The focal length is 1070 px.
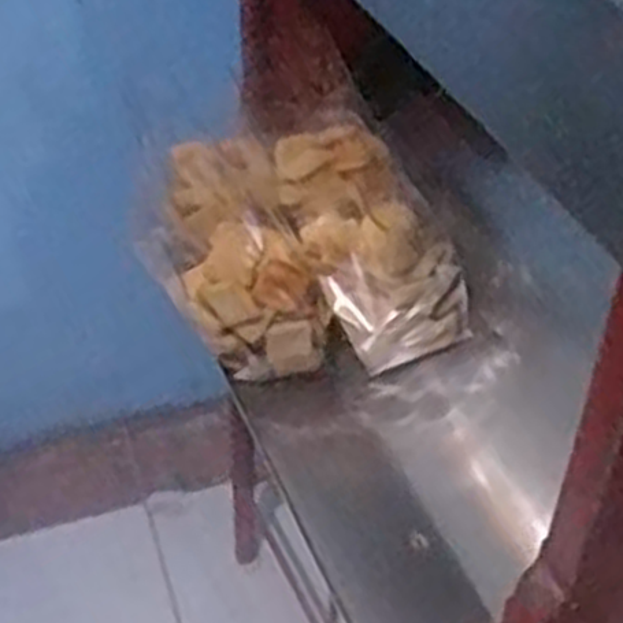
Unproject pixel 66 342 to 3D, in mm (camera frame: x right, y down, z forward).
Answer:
(-339, 43, 1460)

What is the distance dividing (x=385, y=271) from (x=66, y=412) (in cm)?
84.0

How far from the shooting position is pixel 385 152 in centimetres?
86.8

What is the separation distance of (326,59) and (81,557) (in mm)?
820

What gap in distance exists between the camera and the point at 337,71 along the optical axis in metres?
0.94

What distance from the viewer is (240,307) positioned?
0.81 metres

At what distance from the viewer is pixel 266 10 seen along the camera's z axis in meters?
0.90

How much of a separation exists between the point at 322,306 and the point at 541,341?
0.570 feet

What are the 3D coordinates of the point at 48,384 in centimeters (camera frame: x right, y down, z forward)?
(-36.9, 10.1, 148.5)

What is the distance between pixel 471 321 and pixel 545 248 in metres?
0.08

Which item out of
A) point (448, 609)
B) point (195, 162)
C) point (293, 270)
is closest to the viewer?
point (448, 609)

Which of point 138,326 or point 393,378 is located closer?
point 393,378

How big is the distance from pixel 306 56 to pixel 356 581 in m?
0.43

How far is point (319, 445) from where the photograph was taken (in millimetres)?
880

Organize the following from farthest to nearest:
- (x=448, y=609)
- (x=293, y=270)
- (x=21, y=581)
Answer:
(x=21, y=581) > (x=293, y=270) > (x=448, y=609)

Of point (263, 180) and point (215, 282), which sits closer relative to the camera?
point (215, 282)

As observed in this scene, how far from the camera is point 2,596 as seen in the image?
1403 millimetres

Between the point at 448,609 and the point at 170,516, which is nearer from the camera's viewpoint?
the point at 448,609

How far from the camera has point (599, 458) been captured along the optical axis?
1.924ft

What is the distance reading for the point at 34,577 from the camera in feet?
4.67

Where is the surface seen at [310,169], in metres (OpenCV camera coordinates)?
(-0.002, -0.119, 0.892)

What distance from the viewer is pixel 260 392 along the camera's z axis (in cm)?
89.7

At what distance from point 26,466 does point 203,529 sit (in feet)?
0.92
